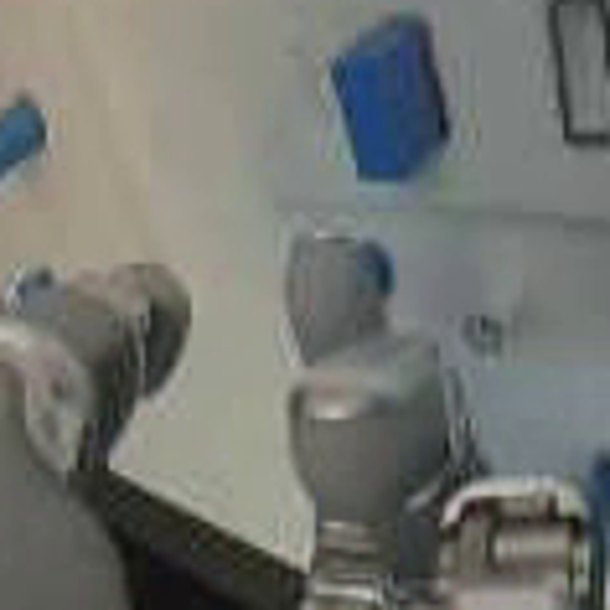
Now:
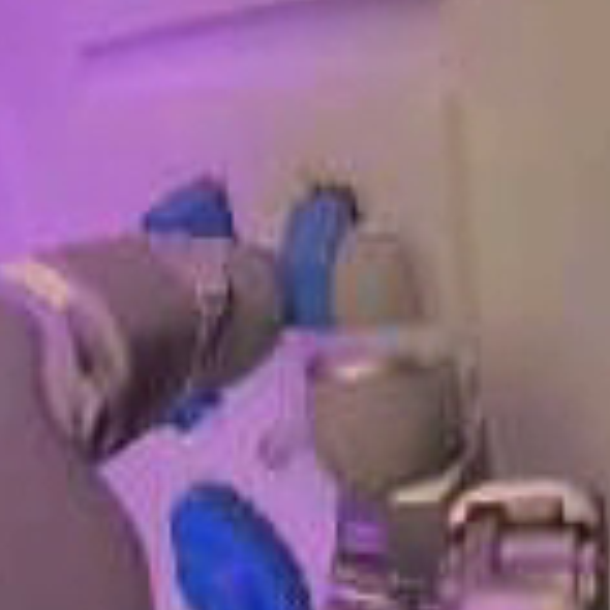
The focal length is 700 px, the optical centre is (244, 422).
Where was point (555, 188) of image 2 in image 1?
out of view
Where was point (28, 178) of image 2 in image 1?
[139, 70]
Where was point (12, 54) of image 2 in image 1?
out of view
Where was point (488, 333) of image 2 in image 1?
out of view
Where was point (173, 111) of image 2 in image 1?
out of view
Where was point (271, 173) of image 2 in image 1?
out of view
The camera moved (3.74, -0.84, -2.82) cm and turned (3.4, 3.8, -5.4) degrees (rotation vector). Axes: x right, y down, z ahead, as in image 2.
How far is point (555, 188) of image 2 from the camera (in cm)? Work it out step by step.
In image 1: out of view, so can't triangulate
Depth by eye ~ 11.5 cm
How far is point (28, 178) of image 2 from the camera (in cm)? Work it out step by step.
In image 1: (139, 70)
Lens distortion: too large to triangulate
Depth by eye ~ 23.1 cm
